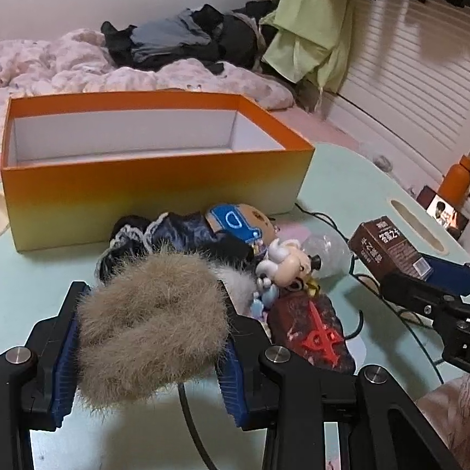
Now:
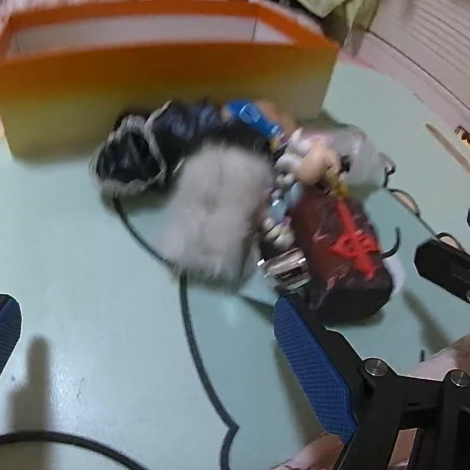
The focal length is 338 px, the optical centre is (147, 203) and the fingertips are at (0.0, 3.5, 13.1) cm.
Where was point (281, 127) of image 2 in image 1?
[261, 231]
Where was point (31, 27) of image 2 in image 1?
[30, 116]
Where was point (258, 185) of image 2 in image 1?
[243, 296]
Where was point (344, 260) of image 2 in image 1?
[313, 352]
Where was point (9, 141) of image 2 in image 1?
[14, 235]
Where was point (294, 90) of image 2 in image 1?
[273, 189]
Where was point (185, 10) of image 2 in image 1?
[172, 102]
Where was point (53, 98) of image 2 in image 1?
[58, 202]
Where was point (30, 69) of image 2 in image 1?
[39, 175]
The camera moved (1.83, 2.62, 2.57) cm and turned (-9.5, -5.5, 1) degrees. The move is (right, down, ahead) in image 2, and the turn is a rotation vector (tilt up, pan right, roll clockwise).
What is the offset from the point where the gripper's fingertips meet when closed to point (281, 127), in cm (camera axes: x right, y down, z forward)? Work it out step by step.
Match in image 1: (261, 231)
Lens distortion: too large to triangulate
Depth by eye ≈ 18.3 cm
Right of the camera ≈ 7.8 cm
Down from the camera ≈ -4.5 cm
From the fingertips = (right, down, depth) - fingertips = (7.8, -4.5, 18.3) - (0.0, 3.5, 13.1) = (7.8, -8.0, 5.2) cm
Between the fingers? no
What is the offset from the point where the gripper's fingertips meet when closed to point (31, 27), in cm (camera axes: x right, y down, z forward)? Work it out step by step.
Match in image 1: (30, 116)
Lens distortion: too large to triangulate
Depth by eye ≈ 24.9 cm
Right of the camera ≈ -9.9 cm
Down from the camera ≈ -15.1 cm
From the fingertips = (right, down, depth) - fingertips = (-9.9, -15.1, 24.9) - (0.0, 3.5, 13.1) = (-9.9, -18.6, 11.8) cm
Between the fingers? no
